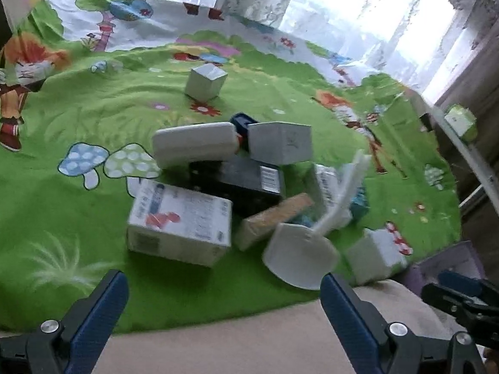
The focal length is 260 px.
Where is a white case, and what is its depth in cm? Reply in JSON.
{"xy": [205, 141], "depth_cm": 17.8}
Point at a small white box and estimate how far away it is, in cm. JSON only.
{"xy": [279, 143], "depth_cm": 23.5}
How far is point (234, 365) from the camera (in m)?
0.153
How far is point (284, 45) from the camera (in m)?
0.580
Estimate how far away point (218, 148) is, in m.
0.183
